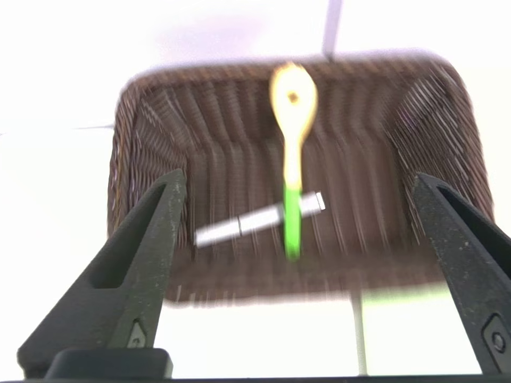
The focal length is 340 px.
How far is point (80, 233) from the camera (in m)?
0.379
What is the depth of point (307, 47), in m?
0.305
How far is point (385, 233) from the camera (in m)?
0.352
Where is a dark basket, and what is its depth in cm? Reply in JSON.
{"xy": [394, 128], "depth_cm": 37.6}
